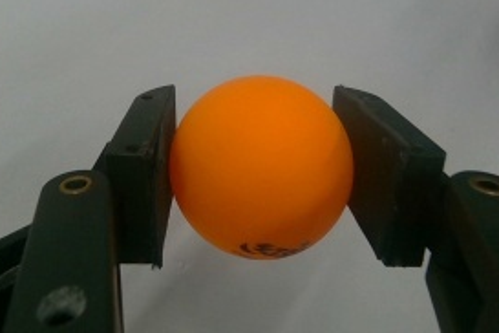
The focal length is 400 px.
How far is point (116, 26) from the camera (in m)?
0.19
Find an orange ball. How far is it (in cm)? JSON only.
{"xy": [260, 169], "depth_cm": 7.6}
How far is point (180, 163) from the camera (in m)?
0.09
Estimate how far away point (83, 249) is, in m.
0.06
